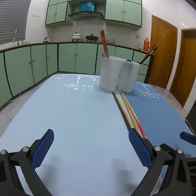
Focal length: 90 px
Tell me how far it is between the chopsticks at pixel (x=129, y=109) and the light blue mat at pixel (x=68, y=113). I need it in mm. 166 millimetres
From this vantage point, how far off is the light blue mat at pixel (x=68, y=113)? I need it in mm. 218 millimetres
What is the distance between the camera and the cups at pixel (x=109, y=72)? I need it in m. 0.317 metres
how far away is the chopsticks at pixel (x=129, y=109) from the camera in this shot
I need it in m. 0.255 metres
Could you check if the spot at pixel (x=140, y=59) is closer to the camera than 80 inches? yep
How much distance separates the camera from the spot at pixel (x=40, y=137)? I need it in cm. 14.3 centimetres
